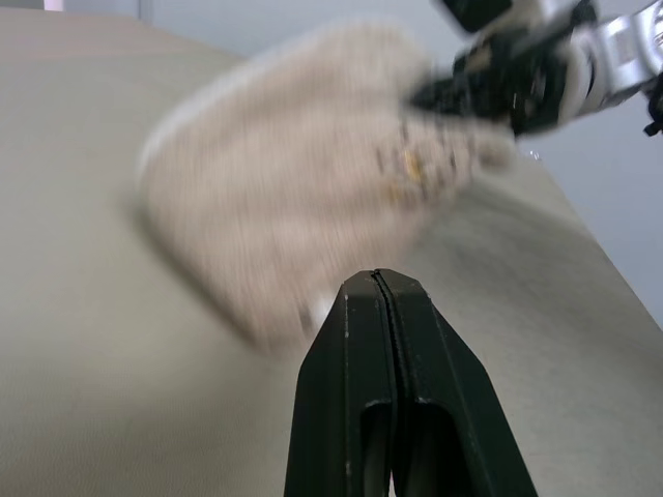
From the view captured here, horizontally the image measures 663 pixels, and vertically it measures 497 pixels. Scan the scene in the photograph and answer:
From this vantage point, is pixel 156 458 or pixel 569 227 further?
pixel 569 227

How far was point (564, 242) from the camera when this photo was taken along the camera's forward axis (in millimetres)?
369

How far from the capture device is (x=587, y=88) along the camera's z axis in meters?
0.24

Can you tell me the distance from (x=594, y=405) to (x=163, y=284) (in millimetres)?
212

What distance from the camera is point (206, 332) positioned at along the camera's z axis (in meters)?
0.16

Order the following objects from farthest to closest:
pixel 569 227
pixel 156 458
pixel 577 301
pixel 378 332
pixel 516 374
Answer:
pixel 569 227 → pixel 577 301 → pixel 516 374 → pixel 156 458 → pixel 378 332

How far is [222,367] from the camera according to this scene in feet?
0.49

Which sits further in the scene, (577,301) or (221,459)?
(577,301)

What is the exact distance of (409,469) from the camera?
0.06 meters

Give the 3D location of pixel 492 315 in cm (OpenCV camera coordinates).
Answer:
(9.3, 3.8, 23.8)

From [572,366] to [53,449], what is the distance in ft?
0.77

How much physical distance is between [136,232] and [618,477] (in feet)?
0.79

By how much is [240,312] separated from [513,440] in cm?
12.4

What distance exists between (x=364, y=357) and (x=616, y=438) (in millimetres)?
189

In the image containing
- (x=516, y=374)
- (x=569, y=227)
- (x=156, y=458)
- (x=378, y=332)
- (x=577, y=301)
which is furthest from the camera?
(x=569, y=227)

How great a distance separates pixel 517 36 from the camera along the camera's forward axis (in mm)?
226

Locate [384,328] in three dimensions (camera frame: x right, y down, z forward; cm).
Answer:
(0.9, 1.3, 7.0)

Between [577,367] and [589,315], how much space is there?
2.68 inches

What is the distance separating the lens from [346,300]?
7.4 cm

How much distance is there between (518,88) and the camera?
9.04 inches

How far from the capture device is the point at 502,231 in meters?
0.35

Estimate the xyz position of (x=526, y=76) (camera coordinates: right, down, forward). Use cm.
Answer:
(10.8, -9.7, 22.5)

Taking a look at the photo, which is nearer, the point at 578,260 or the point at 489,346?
the point at 489,346
